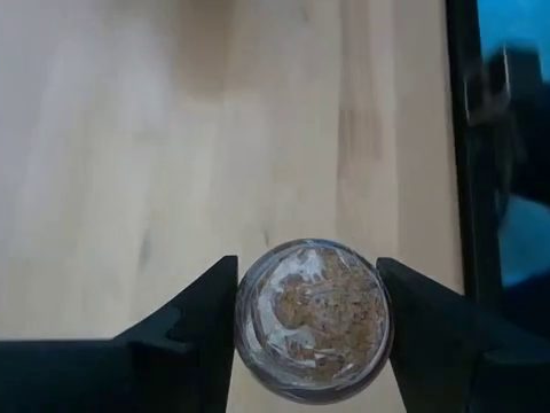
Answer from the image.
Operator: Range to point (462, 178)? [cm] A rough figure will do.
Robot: Approximately 29 cm
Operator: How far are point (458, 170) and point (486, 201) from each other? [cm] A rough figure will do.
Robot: Approximately 3 cm
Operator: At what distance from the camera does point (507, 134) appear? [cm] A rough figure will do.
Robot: Approximately 28 cm
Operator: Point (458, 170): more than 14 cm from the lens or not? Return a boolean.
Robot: True
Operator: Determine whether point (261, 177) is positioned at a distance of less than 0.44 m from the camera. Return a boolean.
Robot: True
